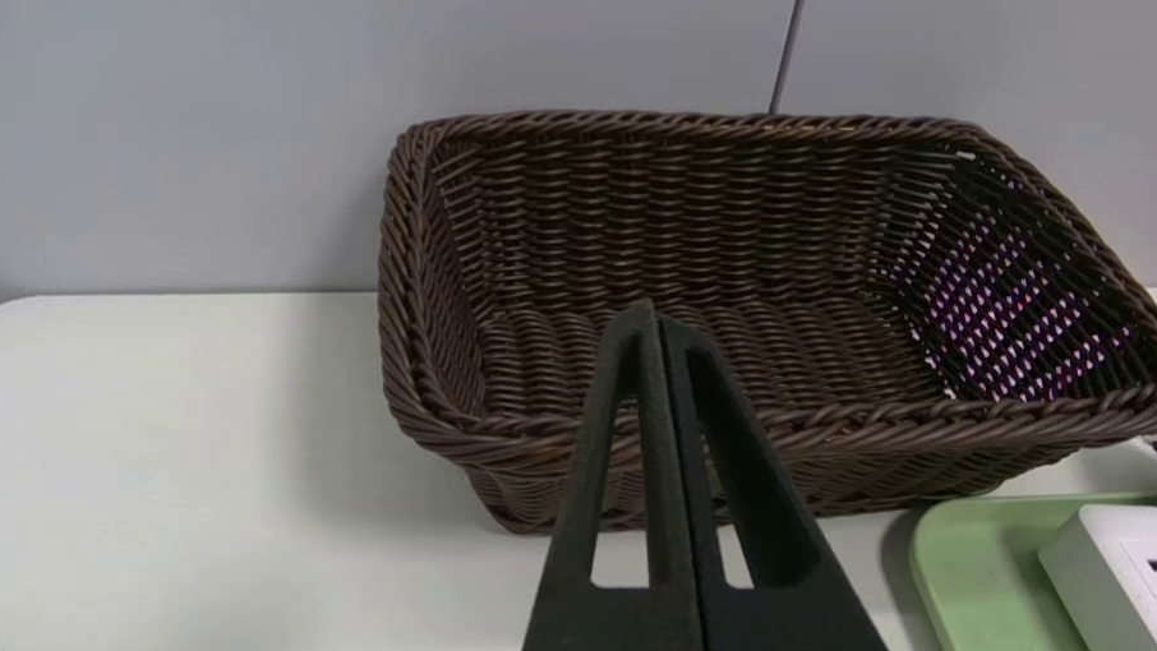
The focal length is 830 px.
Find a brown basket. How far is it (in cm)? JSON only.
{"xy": [941, 333], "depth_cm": 41.8}
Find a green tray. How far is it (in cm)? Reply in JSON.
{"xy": [1004, 627], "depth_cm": 32.4}
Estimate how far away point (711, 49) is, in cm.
37.7
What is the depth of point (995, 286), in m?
0.391
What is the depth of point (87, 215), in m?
0.402
